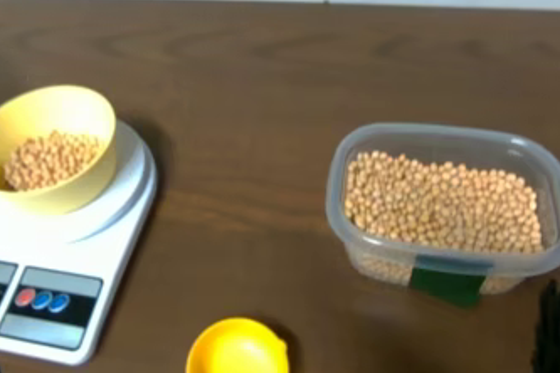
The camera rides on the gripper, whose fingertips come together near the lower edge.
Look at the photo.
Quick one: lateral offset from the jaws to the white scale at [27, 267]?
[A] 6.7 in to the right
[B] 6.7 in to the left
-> [B] 6.7 in to the left
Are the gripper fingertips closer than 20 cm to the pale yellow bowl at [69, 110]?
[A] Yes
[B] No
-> [B] No
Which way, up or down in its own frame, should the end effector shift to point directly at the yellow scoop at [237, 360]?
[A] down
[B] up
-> [A] down
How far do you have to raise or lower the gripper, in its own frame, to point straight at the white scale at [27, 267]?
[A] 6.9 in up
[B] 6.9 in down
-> [B] 6.9 in down
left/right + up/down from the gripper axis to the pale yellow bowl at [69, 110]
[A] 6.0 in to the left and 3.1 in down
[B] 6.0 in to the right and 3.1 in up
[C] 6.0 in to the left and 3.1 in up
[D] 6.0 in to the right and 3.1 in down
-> [A] 6.0 in to the left and 3.1 in down
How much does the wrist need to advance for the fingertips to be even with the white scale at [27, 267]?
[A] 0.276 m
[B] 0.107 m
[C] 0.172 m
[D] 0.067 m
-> [A] 0.276 m
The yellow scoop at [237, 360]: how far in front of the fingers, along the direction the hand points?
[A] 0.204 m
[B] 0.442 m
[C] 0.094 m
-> [A] 0.204 m
